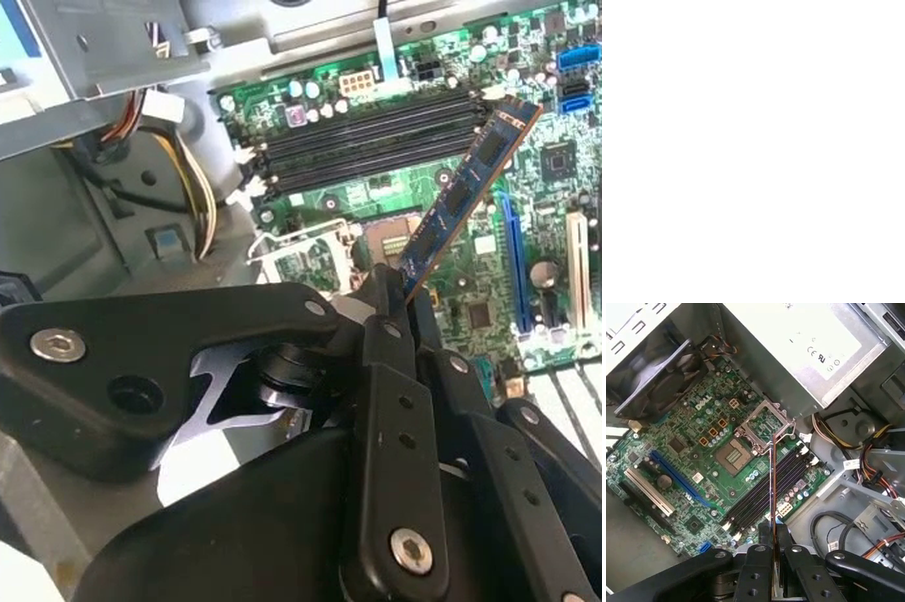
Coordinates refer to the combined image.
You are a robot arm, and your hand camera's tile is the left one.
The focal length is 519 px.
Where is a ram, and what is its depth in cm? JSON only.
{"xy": [465, 198], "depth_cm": 14.4}
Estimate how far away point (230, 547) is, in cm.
6.0
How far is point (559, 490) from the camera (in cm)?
10.0
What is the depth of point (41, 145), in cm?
22.1
